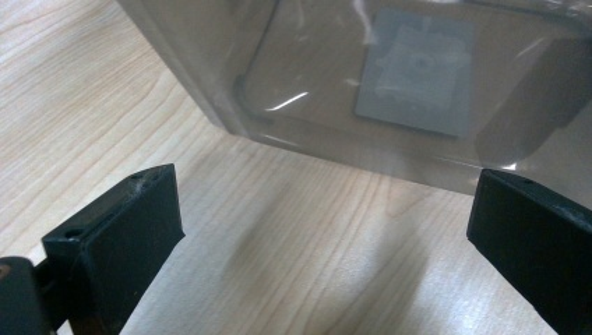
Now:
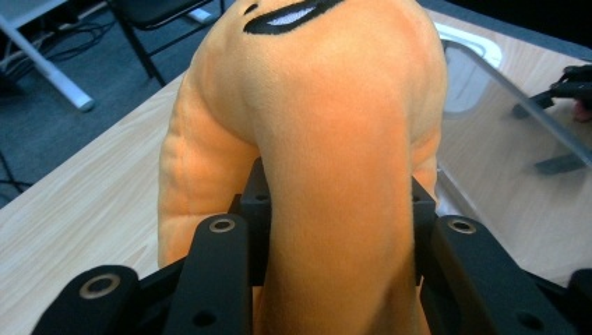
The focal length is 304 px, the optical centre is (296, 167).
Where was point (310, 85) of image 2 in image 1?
out of view
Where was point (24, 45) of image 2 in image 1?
out of view
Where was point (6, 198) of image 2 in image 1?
out of view
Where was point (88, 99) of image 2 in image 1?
out of view
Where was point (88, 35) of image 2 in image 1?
out of view
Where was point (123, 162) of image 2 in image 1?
out of view
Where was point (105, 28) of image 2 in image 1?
out of view
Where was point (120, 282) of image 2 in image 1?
on the gripper
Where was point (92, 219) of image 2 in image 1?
out of view
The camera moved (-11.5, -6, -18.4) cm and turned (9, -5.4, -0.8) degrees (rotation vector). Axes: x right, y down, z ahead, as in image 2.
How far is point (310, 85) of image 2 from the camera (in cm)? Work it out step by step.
Match in image 1: out of view, so can't triangulate
Estimated depth ≈ 6.6 cm
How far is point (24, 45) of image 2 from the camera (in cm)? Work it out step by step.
Match in image 1: out of view, so can't triangulate
Estimated depth ≈ 136.8 cm
